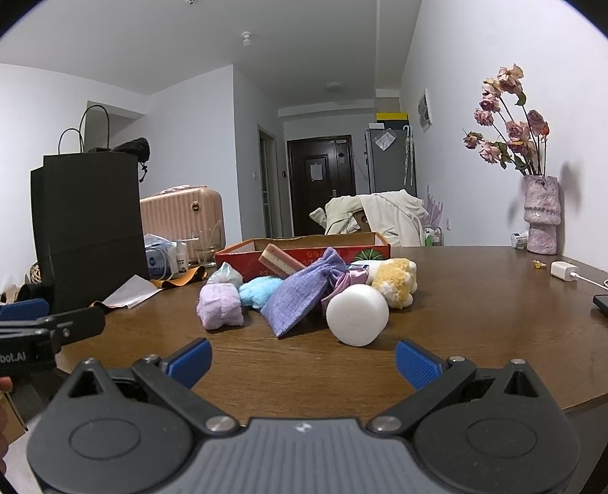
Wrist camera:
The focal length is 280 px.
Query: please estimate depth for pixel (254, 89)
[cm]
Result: 332.7 cm or so.
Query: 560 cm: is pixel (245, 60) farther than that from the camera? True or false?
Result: false
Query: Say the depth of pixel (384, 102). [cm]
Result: 337.4 cm, roughly.
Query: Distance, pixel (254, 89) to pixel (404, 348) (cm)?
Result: It comes to 422.7 cm.
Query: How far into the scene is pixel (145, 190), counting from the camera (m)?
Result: Close to 3.154 m.
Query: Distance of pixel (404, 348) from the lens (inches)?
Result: About 5.0 in from the camera.
